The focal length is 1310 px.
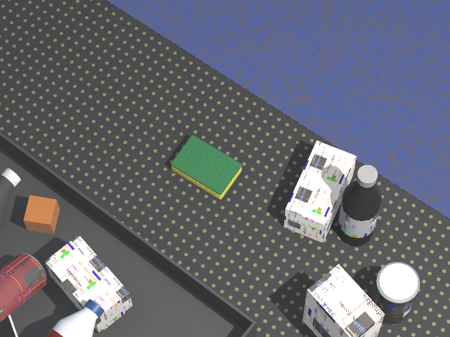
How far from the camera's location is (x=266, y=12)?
3410 mm

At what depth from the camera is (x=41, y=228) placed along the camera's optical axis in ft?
7.023

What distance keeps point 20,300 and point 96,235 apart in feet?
0.594

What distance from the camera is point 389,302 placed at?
6.533 ft

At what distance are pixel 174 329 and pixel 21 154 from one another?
0.385m

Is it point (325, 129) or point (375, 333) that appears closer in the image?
point (375, 333)

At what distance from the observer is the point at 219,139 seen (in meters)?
2.225

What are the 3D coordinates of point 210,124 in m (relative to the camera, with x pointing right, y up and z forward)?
(-0.025, 0.075, 2.237)

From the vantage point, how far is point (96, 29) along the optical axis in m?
2.313

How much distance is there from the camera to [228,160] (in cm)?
218.2

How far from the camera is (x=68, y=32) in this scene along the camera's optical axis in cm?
231.1

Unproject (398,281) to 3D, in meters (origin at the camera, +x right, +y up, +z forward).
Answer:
(0.263, -0.171, 1.993)

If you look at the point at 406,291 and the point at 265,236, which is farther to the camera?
the point at 265,236

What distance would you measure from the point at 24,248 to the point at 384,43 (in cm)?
149.7

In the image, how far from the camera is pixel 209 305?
6.906ft

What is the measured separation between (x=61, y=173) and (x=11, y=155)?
0.091m
